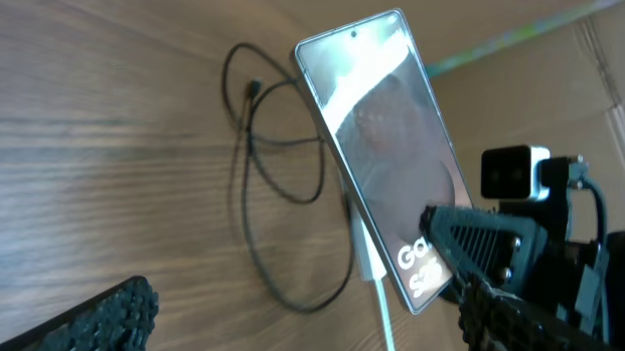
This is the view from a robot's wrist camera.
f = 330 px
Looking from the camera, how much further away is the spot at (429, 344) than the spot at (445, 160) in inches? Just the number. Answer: 19.3
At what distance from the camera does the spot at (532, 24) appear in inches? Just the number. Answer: 29.8
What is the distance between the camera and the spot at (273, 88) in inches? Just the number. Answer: 18.6
